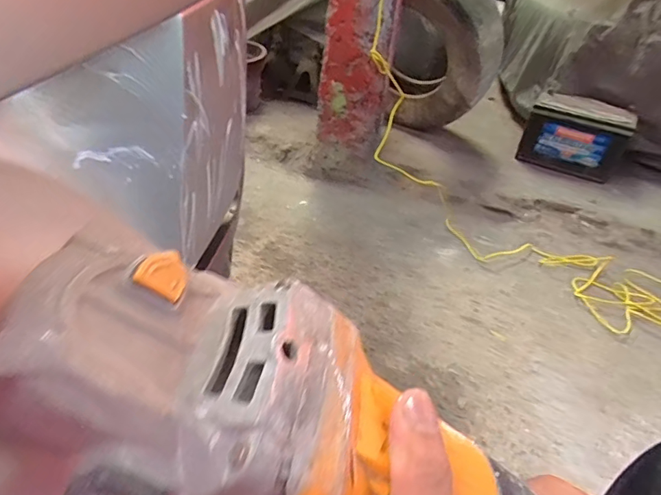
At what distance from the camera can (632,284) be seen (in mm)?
1229

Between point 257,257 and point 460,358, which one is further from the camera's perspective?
point 257,257

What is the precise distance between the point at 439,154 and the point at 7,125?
1.506 metres

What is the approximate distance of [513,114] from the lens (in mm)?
1872

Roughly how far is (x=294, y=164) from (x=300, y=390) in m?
1.499

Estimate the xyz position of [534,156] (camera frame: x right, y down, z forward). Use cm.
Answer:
(66.1, -29.6, 156.0)

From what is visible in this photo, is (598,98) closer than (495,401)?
No

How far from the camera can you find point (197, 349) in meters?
0.162

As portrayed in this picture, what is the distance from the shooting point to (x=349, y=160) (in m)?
1.518

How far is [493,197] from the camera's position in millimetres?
1462

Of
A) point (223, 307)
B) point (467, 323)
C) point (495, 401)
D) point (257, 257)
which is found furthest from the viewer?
point (257, 257)

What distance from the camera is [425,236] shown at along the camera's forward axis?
1381mm

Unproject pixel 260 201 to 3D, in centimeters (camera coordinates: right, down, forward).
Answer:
(-23.0, -15.1, 149.6)

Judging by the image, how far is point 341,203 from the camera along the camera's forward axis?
1.459 metres

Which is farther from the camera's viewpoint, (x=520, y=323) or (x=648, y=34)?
(x=648, y=34)

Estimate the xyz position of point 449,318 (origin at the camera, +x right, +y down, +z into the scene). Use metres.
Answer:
(0.290, 0.174, 1.153)

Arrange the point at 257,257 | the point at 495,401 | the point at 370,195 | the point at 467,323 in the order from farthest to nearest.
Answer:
the point at 370,195, the point at 257,257, the point at 467,323, the point at 495,401

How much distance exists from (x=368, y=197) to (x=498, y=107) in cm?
82.4

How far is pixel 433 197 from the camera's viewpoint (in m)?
1.498

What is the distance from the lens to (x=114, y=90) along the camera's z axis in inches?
11.18

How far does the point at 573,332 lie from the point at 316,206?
0.755 metres

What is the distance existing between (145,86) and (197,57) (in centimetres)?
4.9

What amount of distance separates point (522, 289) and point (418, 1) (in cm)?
89.7
